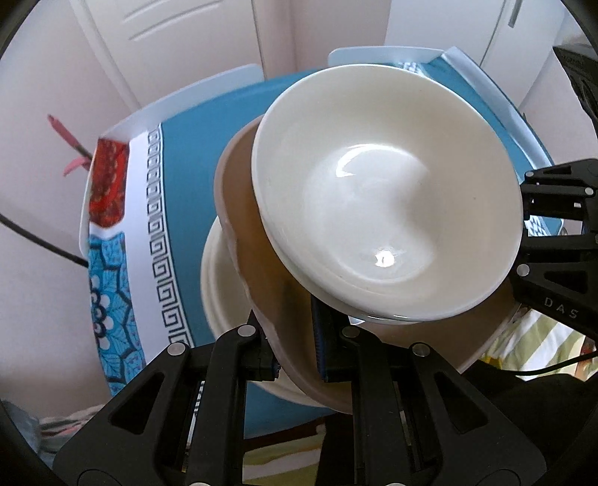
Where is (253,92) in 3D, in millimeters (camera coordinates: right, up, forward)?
(-66, 225, 291)

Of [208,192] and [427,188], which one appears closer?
[427,188]

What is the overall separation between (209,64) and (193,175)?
97.8 cm

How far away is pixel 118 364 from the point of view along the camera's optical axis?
6.50 inches

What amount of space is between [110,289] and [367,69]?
306mm

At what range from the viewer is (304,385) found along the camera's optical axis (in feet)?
0.232

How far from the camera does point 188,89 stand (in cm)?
25.5

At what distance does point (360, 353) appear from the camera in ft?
0.226

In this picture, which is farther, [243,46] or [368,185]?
[243,46]

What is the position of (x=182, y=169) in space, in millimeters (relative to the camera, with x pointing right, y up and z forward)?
(-139, 87, 247)

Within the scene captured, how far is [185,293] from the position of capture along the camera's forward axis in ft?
0.642

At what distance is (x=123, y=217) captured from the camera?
0.226m

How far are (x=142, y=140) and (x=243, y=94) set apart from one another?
6.68 inches

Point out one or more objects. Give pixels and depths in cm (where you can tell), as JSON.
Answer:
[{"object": "striped cloth", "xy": [538, 337]}, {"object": "white bowl", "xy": [385, 194], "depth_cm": 11.5}, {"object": "white dish", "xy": [215, 284]}]

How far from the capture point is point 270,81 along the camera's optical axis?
0.966 ft

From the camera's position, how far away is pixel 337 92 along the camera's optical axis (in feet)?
0.301

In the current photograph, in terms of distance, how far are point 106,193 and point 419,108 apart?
1.182ft

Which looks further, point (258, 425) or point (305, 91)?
point (258, 425)
